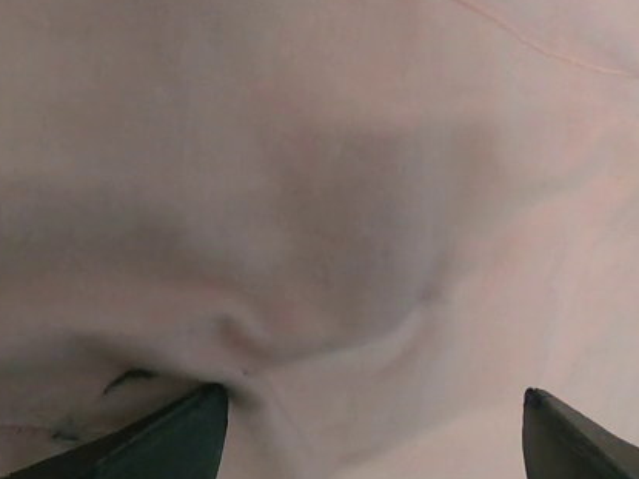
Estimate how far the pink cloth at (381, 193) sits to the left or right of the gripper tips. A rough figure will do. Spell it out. Right by two millimetres
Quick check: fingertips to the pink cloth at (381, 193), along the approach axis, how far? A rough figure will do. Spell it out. Forty-three millimetres
